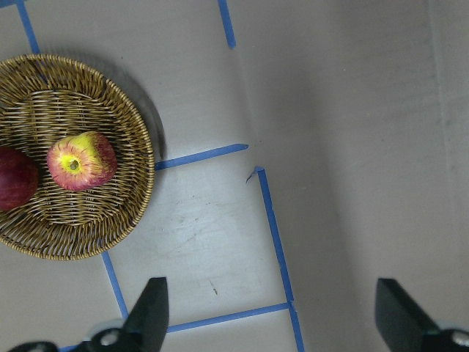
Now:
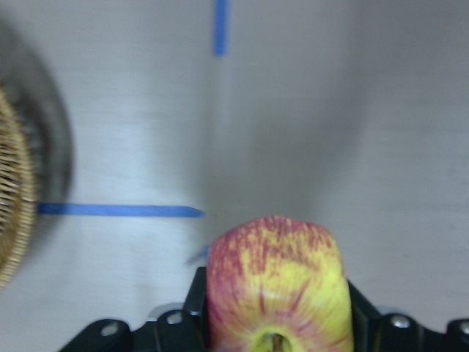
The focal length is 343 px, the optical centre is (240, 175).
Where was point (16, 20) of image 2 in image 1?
[116, 57]
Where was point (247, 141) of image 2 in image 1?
[263, 92]
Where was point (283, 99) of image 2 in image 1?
[278, 60]
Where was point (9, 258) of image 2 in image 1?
[142, 195]
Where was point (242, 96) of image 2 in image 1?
[253, 65]
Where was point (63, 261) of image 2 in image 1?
[168, 200]
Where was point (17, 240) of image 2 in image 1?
[145, 182]
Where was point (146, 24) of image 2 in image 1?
[189, 39]
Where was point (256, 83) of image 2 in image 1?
[259, 55]
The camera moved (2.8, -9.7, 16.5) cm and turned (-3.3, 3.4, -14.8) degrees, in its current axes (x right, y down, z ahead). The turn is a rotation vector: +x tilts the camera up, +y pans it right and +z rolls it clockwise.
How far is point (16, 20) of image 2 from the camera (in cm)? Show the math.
In image 1: (116, 57)
Lens distortion: small
With the camera's turn undone = (116, 57) rotated by (3.3, -3.4, 14.8) degrees = (128, 0)
Parallax in x = 128 - 16 = 112 px
Pixels from centre = 128 - 240 = -112 px
Depth = (focal length × move right - pixels from centre × move ahead) / parallax = (343 × 2.8 - (-112) × 16.5) / 112 = (960.4 - (-1848)) / 112 = 2808.4 / 112 = 25.1 cm
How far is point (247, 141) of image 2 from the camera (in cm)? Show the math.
In image 1: (263, 92)
Lens distortion: small
With the camera's turn undone = (263, 92) rotated by (3.3, -3.4, 14.8) degrees = (266, 78)
Parallax in y = 78 - 141 = -63 px
Pixels from centre = 78 - 175 = -97 px
Depth = (focal length × move down - pixels from centre × move ahead) / parallax = (343 × (-9.7) - (-97) × 16.5) / (-63) = (-3327.1 - (-1600.5)) / (-63) = -1726.6 / (-63) = 27.4 cm
